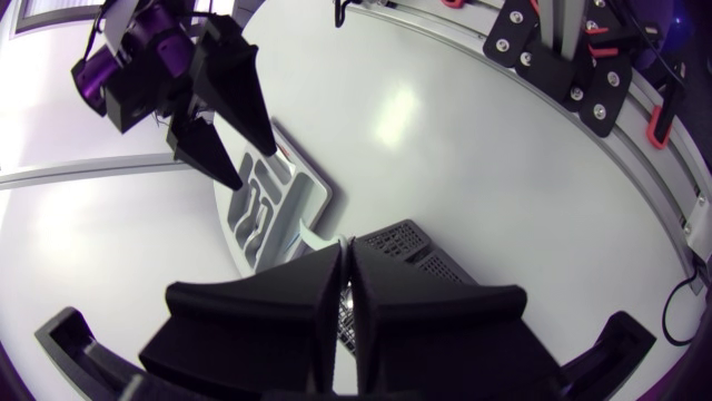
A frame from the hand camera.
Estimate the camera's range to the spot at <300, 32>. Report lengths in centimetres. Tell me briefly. From where the picture was taken, the spot at <300, 32> is about 47.4cm away.
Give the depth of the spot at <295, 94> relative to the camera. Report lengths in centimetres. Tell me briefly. From the viewpoint of this photo, the spot at <295, 94> is 49.8cm away.
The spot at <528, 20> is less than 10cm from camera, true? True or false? false
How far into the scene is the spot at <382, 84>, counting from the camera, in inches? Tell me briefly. Seen from the camera, the spot at <382, 84> lies at a depth of 13.9in.
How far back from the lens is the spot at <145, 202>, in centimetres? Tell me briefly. From the viewpoint of this photo, the spot at <145, 202> is 85.6cm away.
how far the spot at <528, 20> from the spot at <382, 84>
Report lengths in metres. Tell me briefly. The estimated distance from the spot at <382, 84> to the spot at <528, 20> is 0.231m.
